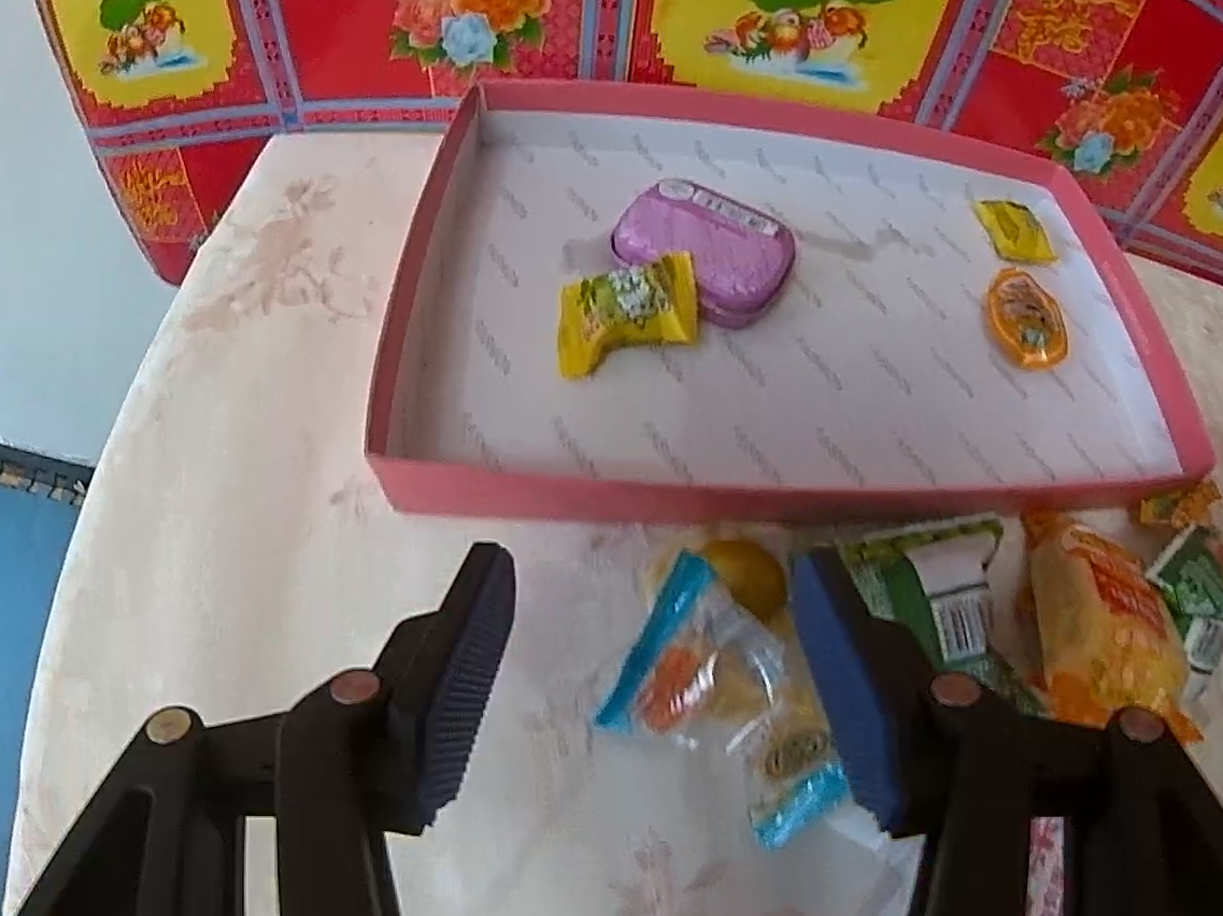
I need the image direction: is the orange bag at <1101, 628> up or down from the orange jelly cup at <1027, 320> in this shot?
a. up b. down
b
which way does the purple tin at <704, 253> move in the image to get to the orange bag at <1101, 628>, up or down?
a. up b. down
b
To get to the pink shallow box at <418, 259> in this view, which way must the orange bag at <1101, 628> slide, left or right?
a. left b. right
a
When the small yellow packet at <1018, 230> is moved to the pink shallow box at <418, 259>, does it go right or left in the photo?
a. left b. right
a
